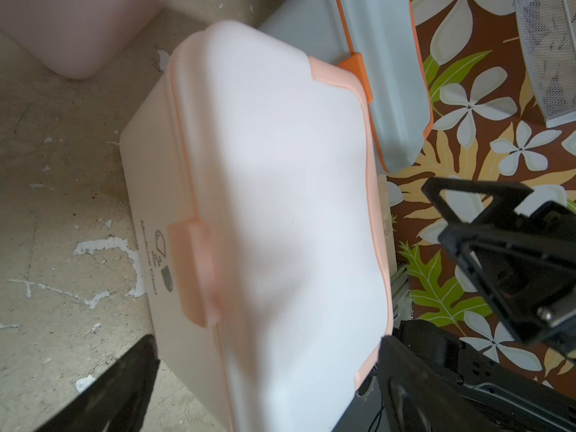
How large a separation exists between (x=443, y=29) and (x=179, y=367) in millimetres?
786

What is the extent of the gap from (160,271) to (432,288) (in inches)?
28.24

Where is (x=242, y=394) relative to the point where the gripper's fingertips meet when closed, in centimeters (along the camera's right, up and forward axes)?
(-1.4, -2.9, 1.8)

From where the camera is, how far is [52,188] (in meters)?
0.16

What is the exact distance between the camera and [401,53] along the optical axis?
0.27 m

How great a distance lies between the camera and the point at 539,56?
1.613 feet

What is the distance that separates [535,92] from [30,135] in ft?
2.46

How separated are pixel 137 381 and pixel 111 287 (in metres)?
0.15

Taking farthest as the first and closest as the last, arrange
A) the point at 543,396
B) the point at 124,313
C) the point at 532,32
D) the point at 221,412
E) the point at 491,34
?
the point at 491,34, the point at 532,32, the point at 543,396, the point at 124,313, the point at 221,412

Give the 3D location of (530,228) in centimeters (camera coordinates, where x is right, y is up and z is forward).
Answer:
(20.7, -1.0, 22.6)

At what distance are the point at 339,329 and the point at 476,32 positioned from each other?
69.6cm

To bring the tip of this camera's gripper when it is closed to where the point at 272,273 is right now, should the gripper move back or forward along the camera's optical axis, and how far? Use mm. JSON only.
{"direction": "forward", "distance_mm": 19}

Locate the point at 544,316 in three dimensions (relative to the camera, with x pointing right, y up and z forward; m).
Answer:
(0.148, -0.054, 0.154)

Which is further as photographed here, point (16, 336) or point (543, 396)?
point (543, 396)

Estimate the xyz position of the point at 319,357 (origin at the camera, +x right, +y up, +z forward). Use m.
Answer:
(0.017, -0.073, 0.135)

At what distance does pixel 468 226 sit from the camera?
16.3 cm

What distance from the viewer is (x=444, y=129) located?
0.61 metres

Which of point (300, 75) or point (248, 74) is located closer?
point (248, 74)

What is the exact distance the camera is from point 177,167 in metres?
0.12

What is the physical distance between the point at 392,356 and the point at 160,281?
150 mm

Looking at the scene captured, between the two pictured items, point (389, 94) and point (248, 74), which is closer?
point (248, 74)

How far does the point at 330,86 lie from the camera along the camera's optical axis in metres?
0.15

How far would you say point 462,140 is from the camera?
23.36 inches

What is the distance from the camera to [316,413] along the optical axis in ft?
0.43

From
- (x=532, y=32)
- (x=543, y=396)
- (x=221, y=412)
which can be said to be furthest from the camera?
(x=532, y=32)

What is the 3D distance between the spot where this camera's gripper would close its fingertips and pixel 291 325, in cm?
2.8

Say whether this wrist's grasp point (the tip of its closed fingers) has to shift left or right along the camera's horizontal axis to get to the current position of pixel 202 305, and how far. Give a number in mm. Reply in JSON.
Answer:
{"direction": "left", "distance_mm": 32}
